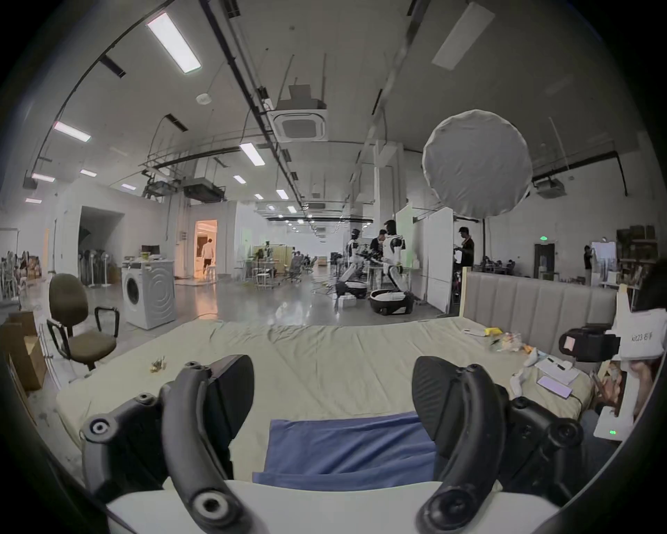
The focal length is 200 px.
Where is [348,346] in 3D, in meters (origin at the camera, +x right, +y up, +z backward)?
(0.071, -0.386, -0.928)

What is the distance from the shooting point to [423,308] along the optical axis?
3317 mm

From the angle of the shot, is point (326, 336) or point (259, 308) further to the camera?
point (259, 308)

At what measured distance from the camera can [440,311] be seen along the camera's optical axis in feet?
10.04

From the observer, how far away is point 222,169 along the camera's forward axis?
6.40m

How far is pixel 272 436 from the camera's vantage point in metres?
0.35

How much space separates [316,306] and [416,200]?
535.8 centimetres

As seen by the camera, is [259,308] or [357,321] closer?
[357,321]

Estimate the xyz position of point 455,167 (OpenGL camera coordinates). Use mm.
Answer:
(862, 717, -1118)

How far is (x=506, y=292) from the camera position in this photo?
861 millimetres

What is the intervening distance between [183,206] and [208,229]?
1.41 metres

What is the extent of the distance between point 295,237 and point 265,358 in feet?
23.67

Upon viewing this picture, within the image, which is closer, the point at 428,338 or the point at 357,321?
the point at 428,338

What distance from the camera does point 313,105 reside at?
2.57 metres

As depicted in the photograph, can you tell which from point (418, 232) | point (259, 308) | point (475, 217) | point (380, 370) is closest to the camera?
point (380, 370)

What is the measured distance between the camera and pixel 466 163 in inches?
41.41

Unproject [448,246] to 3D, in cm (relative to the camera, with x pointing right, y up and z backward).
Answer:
(182.5, 33.9, -280.4)

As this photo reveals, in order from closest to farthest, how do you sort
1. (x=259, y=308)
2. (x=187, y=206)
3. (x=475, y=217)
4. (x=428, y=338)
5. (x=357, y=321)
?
(x=428, y=338) → (x=475, y=217) → (x=357, y=321) → (x=259, y=308) → (x=187, y=206)

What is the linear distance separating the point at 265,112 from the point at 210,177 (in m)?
4.77

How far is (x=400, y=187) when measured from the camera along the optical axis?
609.2cm

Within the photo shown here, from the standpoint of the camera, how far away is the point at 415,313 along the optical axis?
9.981 ft

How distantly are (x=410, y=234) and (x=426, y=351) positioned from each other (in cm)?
370.7

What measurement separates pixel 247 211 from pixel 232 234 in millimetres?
1186
